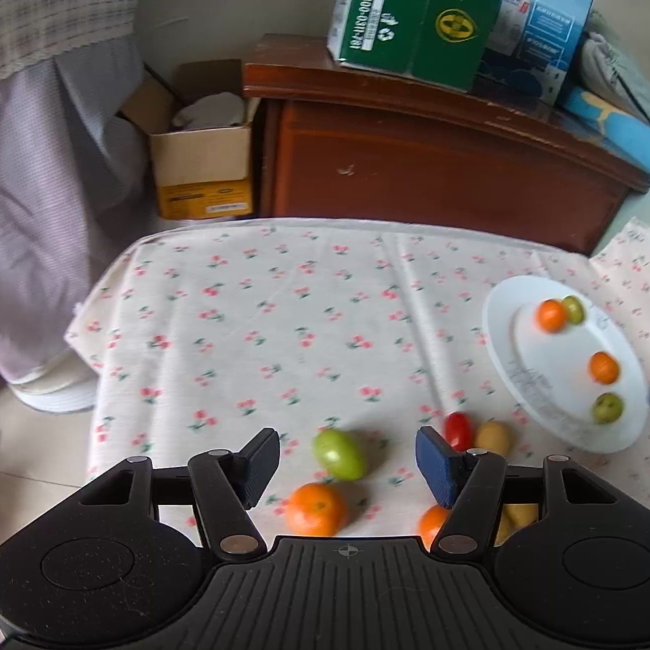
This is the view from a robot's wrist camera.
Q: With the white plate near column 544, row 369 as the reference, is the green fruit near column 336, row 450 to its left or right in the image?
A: left
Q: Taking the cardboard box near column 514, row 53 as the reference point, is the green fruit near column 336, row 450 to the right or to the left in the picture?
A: left
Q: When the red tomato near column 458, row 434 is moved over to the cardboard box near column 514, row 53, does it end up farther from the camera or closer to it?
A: farther
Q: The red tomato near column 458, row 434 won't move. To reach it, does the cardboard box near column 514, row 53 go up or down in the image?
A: down
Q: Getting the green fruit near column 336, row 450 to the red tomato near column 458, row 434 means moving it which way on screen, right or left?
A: right
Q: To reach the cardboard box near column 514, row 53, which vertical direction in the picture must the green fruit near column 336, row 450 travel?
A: up
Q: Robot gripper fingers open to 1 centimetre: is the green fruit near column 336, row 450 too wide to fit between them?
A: yes
